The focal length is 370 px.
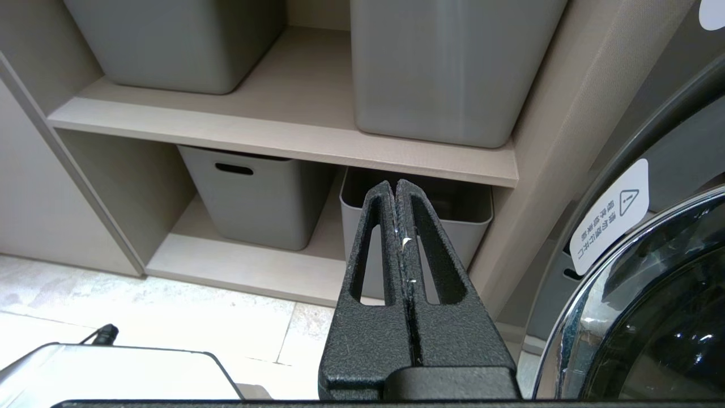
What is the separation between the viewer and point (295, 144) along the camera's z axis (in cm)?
54.5

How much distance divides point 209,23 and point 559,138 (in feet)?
1.646

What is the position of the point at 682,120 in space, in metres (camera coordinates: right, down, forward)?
(0.194, -0.051, 0.220)

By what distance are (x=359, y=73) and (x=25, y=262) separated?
95.3 cm

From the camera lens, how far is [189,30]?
1.757ft

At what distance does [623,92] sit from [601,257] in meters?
0.190

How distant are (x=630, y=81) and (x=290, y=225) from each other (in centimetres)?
66.1

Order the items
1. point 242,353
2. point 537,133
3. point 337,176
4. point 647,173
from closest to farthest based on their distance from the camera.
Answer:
point 647,173, point 537,133, point 242,353, point 337,176

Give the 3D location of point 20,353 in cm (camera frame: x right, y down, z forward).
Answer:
(-70.6, 30.5, 74.1)

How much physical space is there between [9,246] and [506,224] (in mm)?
1078

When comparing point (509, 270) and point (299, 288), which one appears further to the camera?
point (299, 288)

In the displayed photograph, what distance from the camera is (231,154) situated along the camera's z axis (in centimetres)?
67.8

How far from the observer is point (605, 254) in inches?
9.91

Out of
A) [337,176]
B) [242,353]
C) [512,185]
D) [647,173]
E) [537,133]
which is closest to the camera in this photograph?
[647,173]

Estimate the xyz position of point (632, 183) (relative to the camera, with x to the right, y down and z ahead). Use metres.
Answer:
(0.185, -0.015, 0.248)

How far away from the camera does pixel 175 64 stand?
58.1cm

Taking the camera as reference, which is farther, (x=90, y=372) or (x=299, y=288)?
(x=299, y=288)

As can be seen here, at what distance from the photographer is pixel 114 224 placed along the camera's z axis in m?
0.728

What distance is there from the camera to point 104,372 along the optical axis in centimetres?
48.1

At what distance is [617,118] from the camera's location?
36.6cm

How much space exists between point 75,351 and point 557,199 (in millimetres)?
677

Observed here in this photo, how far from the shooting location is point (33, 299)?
81.6cm
